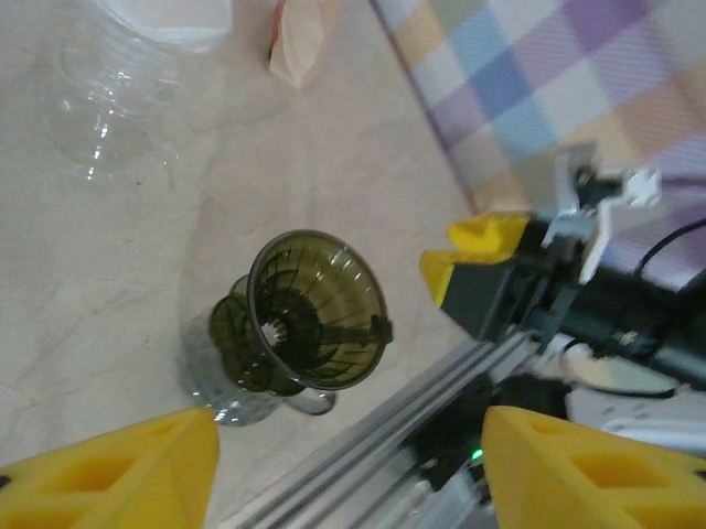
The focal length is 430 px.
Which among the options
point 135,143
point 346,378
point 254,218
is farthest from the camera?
point 254,218

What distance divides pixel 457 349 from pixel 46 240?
19.80 inches

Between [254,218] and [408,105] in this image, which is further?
[408,105]

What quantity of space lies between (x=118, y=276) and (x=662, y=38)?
731 mm

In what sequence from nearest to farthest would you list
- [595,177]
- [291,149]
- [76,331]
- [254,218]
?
[595,177]
[76,331]
[254,218]
[291,149]

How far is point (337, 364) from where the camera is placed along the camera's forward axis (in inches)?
11.97

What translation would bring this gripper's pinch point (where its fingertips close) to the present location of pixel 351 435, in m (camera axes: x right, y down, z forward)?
(0.004, 0.145, 0.365)

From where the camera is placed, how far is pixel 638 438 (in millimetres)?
423

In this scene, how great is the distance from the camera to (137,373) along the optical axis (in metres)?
0.350

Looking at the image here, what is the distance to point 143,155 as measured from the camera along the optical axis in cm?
41.8

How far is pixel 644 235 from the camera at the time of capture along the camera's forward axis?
2.124 feet

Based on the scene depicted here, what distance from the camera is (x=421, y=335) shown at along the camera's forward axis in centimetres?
58.1

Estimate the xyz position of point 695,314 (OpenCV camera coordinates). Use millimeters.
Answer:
(198, 27, 243)

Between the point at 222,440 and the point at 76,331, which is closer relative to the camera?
the point at 76,331

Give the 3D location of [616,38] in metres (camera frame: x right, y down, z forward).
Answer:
(0.387, -0.328, 0.615)

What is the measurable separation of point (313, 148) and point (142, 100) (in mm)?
270

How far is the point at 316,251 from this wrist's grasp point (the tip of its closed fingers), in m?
0.204

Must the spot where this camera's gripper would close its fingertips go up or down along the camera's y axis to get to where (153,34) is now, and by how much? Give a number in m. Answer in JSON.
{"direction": "up", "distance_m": 0.172}

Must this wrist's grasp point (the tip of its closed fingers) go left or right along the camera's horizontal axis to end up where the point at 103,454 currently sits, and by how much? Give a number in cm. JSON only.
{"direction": "left", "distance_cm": 4.0}

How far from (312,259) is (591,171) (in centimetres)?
17.8

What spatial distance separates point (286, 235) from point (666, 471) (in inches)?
9.00

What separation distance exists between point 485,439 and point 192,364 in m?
0.331

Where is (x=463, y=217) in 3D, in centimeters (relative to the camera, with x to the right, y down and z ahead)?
(20.3, -8.4, 75.1)

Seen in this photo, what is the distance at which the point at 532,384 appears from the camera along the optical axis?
1.547 feet

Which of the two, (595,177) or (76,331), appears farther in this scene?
(76,331)

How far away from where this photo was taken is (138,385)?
0.348 meters

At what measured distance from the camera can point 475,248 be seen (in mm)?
355
